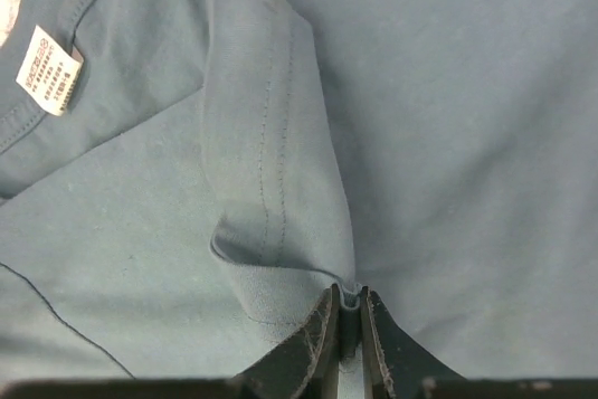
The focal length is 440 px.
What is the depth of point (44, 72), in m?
0.166
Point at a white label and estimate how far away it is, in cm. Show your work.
Pixel: (51, 70)
Opposite edges: (37, 104), (59, 45)
Span in pixels = sqrt((59 - 37)^2 + (104 - 45)^2) = 63 px
True span: about 2.5 cm
Distance = focal length * true span / span in pixels = 440 * 2.5 / 63 = 17.5 cm
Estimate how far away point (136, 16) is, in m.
0.161
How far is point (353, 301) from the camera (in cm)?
16.3
